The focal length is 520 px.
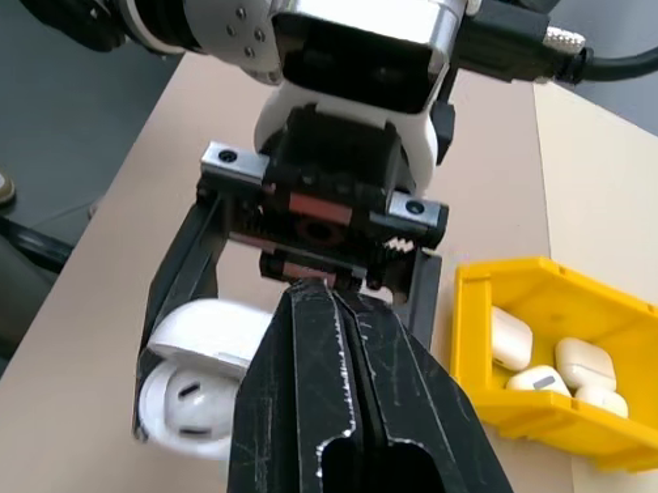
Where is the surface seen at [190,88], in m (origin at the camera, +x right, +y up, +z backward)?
(-0.115, 0.131, -0.427)

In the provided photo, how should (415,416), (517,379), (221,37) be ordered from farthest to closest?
(517,379) > (221,37) > (415,416)

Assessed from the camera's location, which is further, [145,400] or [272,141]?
[272,141]

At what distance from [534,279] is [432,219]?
263 millimetres

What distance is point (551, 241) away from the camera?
50.8 cm

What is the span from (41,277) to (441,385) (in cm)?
49.1

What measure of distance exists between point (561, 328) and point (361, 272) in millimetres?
315

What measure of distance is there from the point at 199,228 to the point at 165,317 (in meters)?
0.032

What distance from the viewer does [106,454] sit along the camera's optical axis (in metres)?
0.263

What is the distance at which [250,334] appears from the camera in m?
0.117

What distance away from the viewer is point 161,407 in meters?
0.112

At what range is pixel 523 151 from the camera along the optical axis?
1.903 feet

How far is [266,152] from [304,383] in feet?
0.353

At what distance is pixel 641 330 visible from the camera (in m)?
0.413

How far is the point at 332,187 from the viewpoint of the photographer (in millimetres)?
145

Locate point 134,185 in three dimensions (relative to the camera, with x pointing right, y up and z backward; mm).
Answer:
(-136, 43, -355)

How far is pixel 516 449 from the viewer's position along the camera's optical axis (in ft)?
1.187

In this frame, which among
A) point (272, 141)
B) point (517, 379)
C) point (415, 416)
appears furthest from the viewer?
point (517, 379)

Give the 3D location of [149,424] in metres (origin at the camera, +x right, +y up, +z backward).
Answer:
(-0.040, -0.040, -0.111)

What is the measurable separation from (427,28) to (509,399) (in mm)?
281

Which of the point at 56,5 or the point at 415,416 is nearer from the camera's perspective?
the point at 415,416

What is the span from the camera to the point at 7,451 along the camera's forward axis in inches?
9.61

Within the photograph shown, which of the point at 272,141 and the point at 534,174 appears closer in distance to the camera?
the point at 272,141
